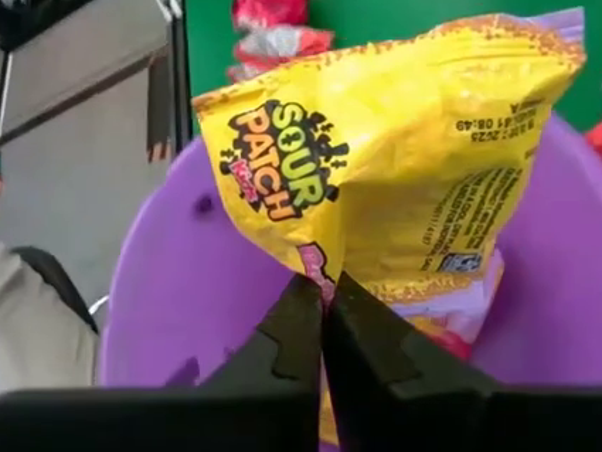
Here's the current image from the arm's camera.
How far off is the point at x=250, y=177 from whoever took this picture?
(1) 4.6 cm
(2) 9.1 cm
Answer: 2
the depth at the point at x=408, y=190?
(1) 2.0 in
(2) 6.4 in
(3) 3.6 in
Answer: 3
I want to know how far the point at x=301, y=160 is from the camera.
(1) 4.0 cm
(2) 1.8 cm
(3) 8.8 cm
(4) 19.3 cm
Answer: 3
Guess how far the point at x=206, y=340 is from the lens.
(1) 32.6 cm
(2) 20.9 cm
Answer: 2
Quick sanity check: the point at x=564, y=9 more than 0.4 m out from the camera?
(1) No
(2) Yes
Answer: 1
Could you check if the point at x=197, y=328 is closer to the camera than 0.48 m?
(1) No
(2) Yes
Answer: 2
